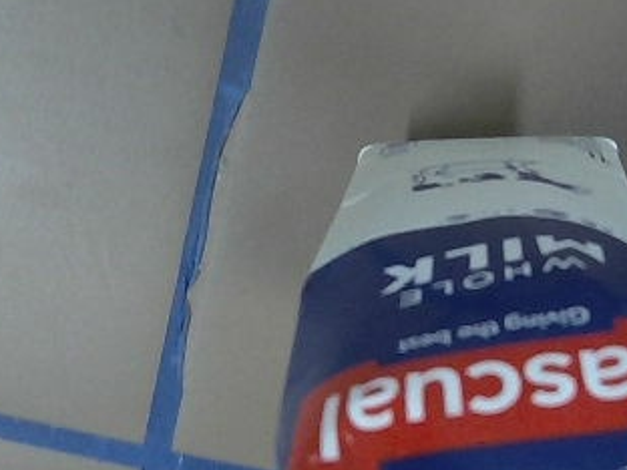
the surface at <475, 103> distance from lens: 29.4 cm
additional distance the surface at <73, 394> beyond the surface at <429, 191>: 15.2 cm
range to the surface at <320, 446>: 11.7 cm
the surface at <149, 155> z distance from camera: 30.6 cm
